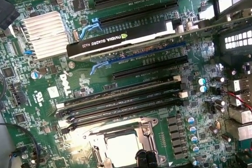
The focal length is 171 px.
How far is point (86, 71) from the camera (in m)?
0.21
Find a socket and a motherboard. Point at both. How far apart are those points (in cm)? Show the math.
Socket: at (124, 144), depth ≈ 21.9 cm
Motherboard: at (50, 92), depth ≈ 21.1 cm
Gap in the image plane ≈ 11.3 cm
Depth gap = 21.9 - 21.1 = 0.8 cm
Total distance = √(gap in the image plane² + depth gap²) = √(11.3² + 0.8²) = 11.3 cm
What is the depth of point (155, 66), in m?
0.20
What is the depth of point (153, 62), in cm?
20.5
